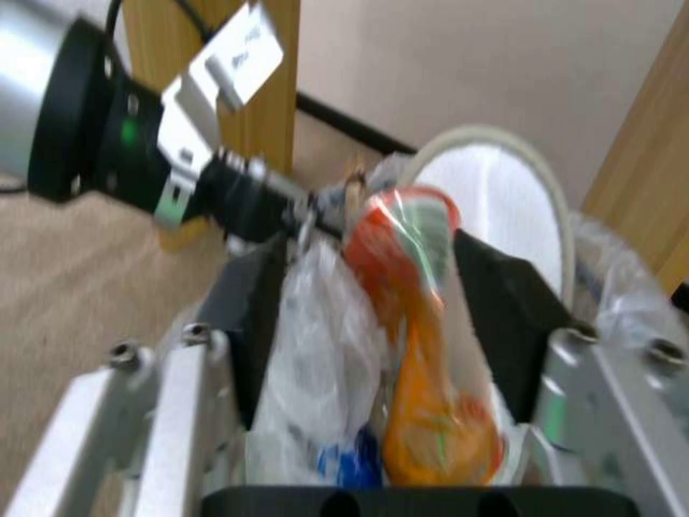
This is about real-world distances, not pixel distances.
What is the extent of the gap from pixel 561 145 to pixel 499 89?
163 millimetres

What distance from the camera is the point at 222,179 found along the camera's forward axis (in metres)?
0.179

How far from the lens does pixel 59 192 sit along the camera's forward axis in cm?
15.7

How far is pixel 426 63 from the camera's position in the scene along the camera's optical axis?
824mm

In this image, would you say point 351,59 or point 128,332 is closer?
point 128,332

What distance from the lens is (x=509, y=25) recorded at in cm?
72.1

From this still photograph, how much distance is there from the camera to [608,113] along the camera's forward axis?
69.7 cm

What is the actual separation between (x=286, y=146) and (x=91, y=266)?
0.417 meters

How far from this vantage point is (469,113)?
822 mm

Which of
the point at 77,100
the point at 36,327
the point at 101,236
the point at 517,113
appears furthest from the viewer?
the point at 517,113

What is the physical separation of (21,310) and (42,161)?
0.521m

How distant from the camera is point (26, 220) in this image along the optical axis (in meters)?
0.621

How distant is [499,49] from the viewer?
743 mm

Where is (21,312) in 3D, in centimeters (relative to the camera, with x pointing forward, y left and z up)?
(51.7, 48.4, -6.4)

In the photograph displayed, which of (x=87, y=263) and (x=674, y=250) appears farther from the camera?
(x=87, y=263)

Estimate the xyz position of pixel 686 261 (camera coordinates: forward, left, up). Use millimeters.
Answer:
(293, -292, -3)

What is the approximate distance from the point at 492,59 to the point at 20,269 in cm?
93.8

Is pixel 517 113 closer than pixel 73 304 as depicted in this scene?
No

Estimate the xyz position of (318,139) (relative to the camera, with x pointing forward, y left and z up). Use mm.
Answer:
(942, 71, 237)

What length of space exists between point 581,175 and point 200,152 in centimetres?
84.5

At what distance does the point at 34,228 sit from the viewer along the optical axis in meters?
0.614

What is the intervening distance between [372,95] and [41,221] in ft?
2.422

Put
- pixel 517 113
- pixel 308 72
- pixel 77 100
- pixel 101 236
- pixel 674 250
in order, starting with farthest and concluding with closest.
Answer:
1. pixel 308 72
2. pixel 517 113
3. pixel 101 236
4. pixel 674 250
5. pixel 77 100
